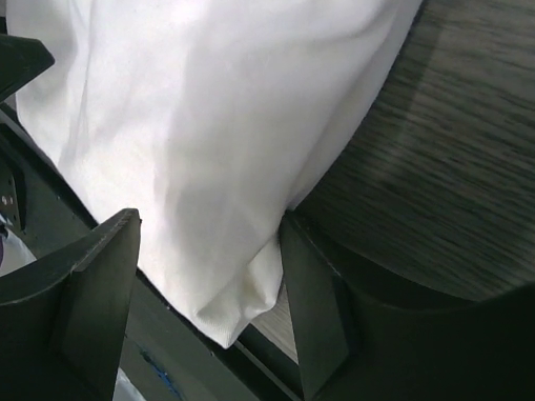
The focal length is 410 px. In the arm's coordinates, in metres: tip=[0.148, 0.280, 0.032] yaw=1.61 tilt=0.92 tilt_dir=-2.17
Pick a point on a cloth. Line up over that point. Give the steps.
Cloth: at (225, 51)
Where the gripper would land: (208, 221)
Error right in the picture ≈ 0.004 m
Error up in the picture ≈ 0.060 m
Picture right, in the arm's axes = (cos(yaw), sin(yaw)) = (cos(1.61), sin(1.61)) = (-0.039, 0.999)
Picture up, in the arm's axes = (-sin(yaw), cos(yaw)) = (-0.999, -0.039)
Move = error right × picture right + error up × picture up = 0.004 × (-0.039, 0.999) + 0.060 × (-0.999, -0.039) = (-0.060, 0.002) m
Target = tip + move = (0.148, 0.280) + (-0.060, 0.002) = (0.088, 0.282) m
Distance to move = √((-0.060)² + 0.002²) = 0.060 m
Lined up to begin with (within 0.02 m)? 0.060 ≥ 0.02, so no
